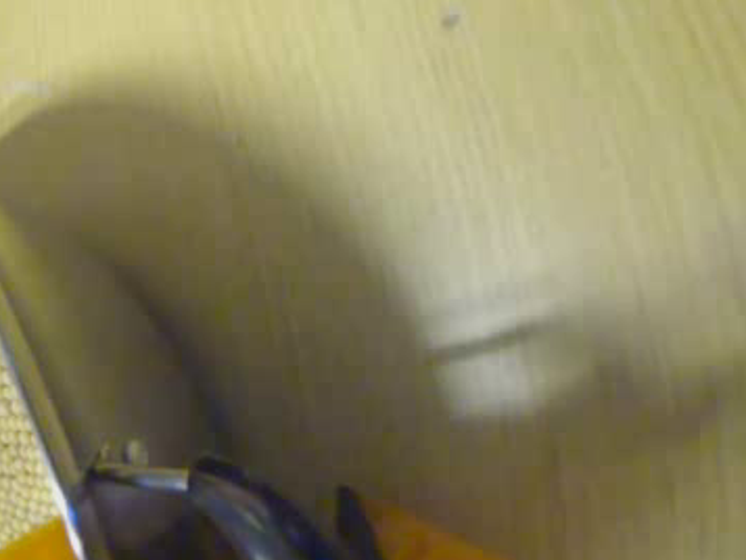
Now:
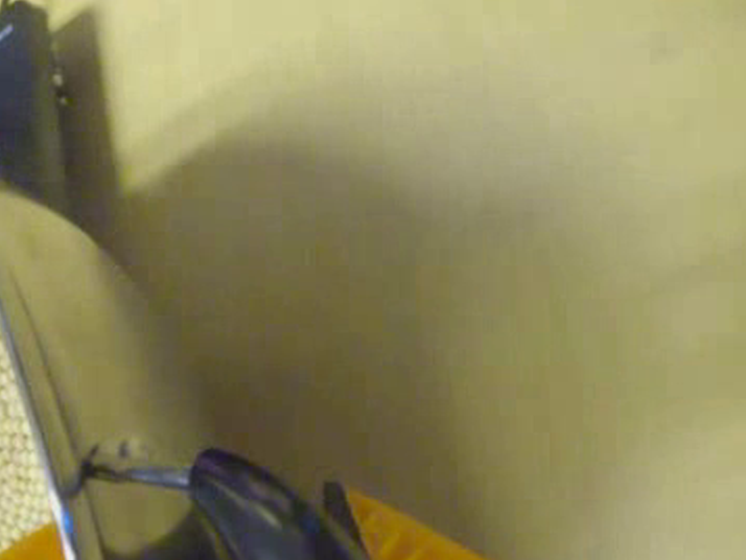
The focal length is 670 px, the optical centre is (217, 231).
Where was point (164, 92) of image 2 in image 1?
out of view
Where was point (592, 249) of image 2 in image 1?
out of view
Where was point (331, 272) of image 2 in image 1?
out of view
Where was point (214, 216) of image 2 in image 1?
out of view
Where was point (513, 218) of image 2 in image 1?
out of view
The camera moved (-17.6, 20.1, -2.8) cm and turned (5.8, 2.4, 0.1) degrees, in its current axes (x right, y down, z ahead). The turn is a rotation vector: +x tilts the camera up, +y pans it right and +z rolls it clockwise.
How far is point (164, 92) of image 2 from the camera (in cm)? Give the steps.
Same point in image 1: out of view, so can't triangulate
Estimated depth ≈ 35.3 cm
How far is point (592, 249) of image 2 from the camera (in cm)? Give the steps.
Same point in image 1: out of view, so can't triangulate
Estimated depth ≈ 21.1 cm
